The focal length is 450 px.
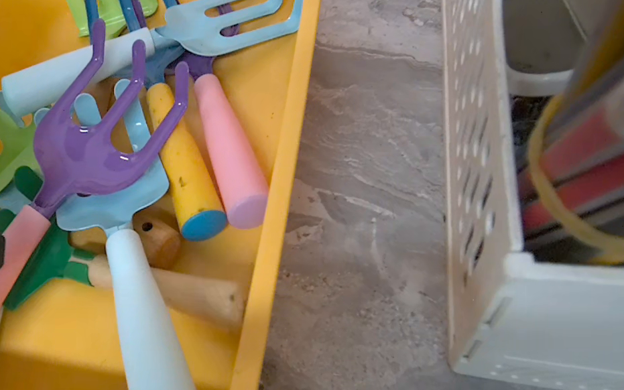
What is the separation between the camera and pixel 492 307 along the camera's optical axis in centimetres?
15.5

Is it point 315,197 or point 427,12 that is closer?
point 315,197

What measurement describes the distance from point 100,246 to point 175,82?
4.40 inches

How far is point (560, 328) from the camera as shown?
0.158 m

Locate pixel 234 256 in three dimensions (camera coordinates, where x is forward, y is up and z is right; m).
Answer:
(0.240, -0.030, -0.041)

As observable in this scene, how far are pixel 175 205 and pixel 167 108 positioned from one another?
6.5 centimetres

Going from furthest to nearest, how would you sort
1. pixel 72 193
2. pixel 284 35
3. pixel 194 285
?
pixel 284 35
pixel 72 193
pixel 194 285

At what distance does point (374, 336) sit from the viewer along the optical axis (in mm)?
219

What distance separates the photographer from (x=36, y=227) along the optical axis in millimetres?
206

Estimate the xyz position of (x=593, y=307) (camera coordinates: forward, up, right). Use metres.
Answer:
(0.144, -0.028, 0.068)

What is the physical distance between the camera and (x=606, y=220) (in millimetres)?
117

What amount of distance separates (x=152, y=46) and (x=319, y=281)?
0.575 ft

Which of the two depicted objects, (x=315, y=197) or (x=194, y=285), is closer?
(x=194, y=285)

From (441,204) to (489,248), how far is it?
3.64 inches

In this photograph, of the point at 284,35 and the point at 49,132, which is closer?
the point at 49,132

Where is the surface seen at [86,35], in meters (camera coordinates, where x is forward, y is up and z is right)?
(0.330, 0.121, -0.175)

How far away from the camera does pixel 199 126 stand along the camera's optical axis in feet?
0.909

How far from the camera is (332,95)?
29.4 centimetres

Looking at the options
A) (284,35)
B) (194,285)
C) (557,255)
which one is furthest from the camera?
(284,35)

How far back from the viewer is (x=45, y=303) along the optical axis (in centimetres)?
23.0

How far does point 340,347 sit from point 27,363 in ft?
0.551

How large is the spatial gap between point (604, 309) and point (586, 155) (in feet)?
0.181

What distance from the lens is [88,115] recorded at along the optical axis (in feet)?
0.840
